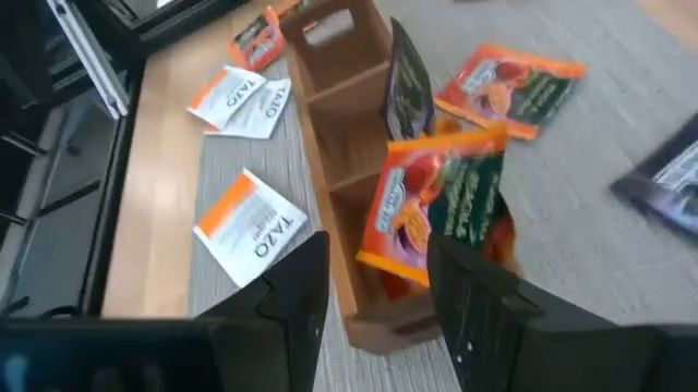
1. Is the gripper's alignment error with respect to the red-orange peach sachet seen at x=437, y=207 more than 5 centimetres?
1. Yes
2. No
2.
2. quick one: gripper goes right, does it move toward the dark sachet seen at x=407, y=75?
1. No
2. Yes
2.
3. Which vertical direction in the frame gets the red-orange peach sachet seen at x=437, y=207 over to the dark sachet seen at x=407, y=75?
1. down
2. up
2.
